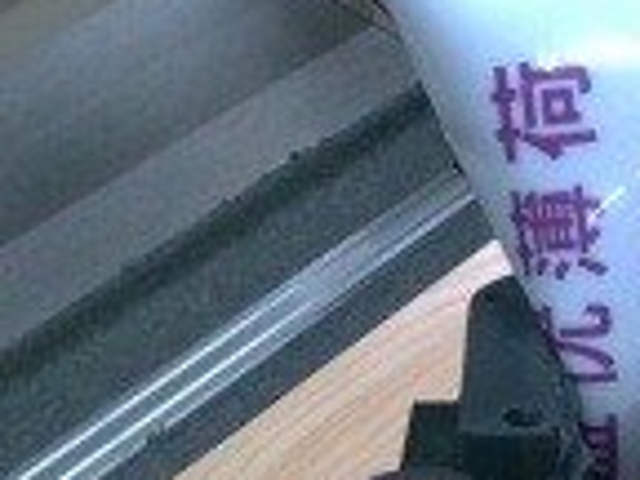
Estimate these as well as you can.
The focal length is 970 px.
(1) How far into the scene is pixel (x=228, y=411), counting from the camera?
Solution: 1.282 m
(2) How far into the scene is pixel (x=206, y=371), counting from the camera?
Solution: 1.329 m
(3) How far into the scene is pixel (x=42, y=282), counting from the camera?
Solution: 1.541 m
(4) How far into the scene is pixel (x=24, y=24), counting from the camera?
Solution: 1.359 m
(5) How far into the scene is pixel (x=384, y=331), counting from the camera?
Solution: 0.473 m
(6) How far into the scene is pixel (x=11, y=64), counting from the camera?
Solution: 2.029 m
